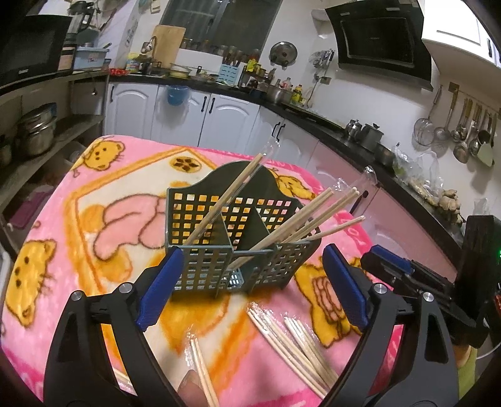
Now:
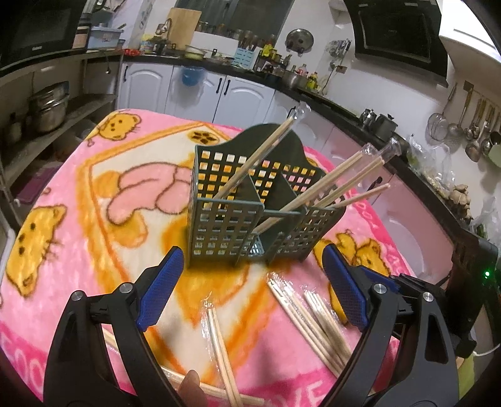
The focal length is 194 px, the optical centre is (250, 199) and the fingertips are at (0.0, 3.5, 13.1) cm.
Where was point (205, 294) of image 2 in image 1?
[188, 326]
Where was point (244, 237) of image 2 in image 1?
[220, 273]
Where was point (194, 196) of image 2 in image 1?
[168, 238]
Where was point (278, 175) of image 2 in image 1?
[252, 210]
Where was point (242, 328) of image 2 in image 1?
[223, 356]
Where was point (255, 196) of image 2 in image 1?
[226, 238]
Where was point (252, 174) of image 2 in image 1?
[226, 211]
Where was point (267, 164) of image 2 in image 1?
[240, 201]
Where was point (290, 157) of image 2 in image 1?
[263, 191]
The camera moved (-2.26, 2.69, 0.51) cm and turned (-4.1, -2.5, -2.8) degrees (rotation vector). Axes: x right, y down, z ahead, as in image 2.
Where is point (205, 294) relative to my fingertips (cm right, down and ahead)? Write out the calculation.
In image 1: (188, 326)
Lens distortion: too large to triangulate
Depth by eye ~ 19.5 cm
Right of the camera ~ -5.0 cm
Down from the camera ~ 10.7 cm
Offset = (right, down, depth) - fingertips = (-5.0, 10.7, 19.5) - (0.0, 3.5, 13.1) = (-5.0, 7.2, 6.4) cm
Is that point where the fingertips would close? no
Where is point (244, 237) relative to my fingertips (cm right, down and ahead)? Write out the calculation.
In image 1: (220, 273)
Lens distortion: too large to triangulate
Depth by eye ~ 20.6 cm
Right of the camera = (x - centre x) * depth / focal length = (244 - 250) * 20.6 / 194 = -0.6 cm
Down from the camera = (y - centre y) * depth / focal length = (237 - 199) * 20.6 / 194 = 4.0 cm
Offset = (right, down, depth) - fingertips = (-0.6, 4.0, 20.6) - (0.0, 3.5, 13.1) = (-0.6, 0.5, 7.5) cm
Is that point where the fingertips would close? no
